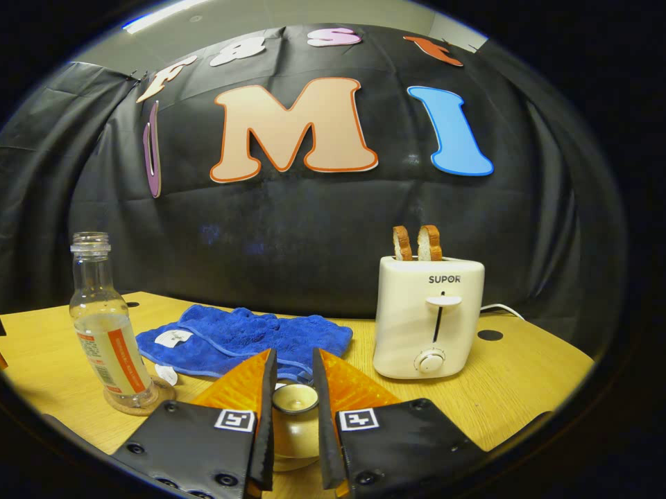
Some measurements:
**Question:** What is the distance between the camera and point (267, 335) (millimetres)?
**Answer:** In this image, the depth of point (267, 335) is roughly 306 mm.

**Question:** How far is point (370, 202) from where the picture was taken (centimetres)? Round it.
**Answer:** Point (370, 202) has a depth from the camera of 44 cm.

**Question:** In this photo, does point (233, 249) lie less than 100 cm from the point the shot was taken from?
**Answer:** Yes.

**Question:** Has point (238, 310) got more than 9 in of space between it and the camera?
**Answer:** Yes.

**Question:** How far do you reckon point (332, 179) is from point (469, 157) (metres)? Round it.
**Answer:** The real-world distance between point (332, 179) and point (469, 157) is approximately 0.33 m.

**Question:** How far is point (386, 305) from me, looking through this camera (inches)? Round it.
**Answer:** The distance between the lens and point (386, 305) is 10 in.

